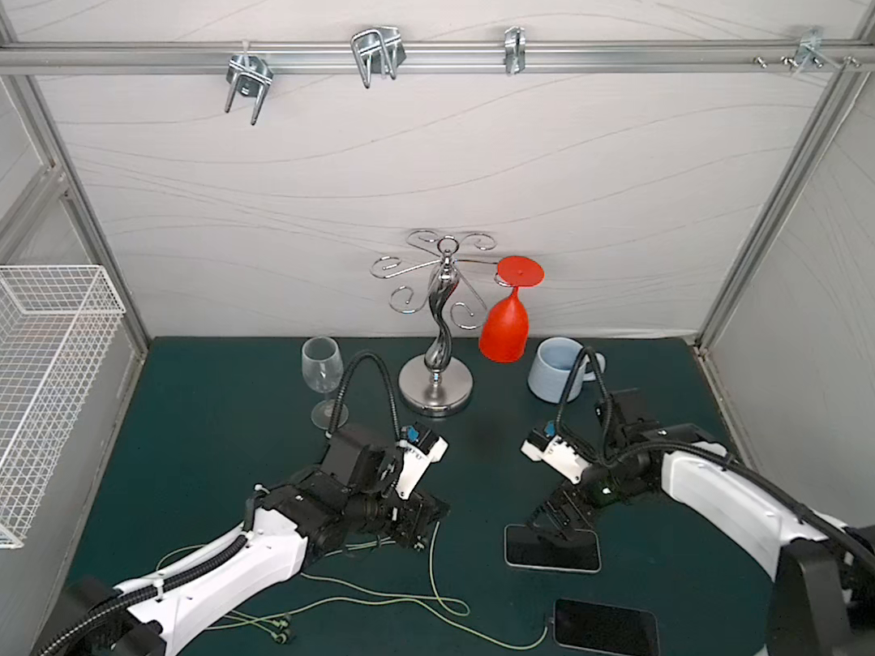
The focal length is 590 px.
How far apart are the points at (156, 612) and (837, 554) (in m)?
0.557
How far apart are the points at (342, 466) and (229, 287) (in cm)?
64.4
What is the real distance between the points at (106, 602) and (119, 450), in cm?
71.0
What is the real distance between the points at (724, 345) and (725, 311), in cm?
8.2
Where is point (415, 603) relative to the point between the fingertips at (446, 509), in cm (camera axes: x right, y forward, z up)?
-4.1, 6.9, -15.4
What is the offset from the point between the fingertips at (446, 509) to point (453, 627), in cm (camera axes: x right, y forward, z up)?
1.4, 5.3, -18.3
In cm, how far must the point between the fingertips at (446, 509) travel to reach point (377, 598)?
19.2
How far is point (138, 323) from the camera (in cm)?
120.7
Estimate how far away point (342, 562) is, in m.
0.932
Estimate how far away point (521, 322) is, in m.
1.007
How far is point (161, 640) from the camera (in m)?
0.431
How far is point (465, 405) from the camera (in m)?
1.134
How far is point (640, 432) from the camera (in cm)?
69.2
